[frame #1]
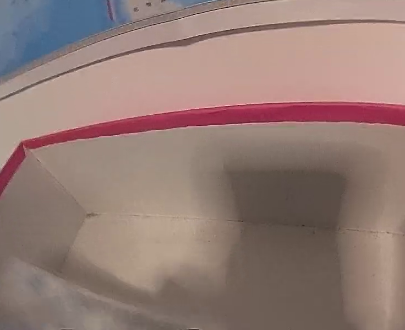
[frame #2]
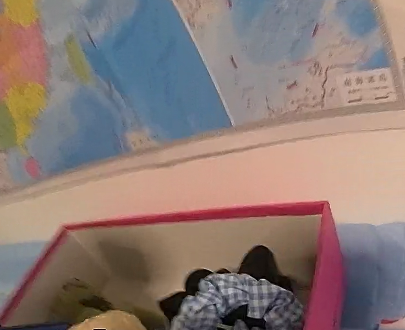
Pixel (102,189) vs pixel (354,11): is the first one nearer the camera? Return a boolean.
false

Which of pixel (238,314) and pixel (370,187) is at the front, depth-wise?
pixel (238,314)

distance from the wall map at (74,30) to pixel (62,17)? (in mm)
18 mm

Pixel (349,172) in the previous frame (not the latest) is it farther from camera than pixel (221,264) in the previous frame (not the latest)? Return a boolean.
false

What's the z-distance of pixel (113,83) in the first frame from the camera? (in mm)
234 mm

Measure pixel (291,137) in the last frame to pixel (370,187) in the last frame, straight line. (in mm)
72 mm

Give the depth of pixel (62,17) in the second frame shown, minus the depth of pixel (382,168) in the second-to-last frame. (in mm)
105 mm

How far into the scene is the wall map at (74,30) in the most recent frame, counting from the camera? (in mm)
266 mm

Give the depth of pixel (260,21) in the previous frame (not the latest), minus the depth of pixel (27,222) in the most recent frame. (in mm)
-314 mm

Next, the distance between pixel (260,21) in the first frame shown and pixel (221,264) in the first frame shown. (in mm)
150 mm

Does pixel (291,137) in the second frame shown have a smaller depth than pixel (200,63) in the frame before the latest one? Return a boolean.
false

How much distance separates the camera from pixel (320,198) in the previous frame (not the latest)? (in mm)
189 mm

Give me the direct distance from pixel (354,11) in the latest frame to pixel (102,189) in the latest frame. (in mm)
309 mm

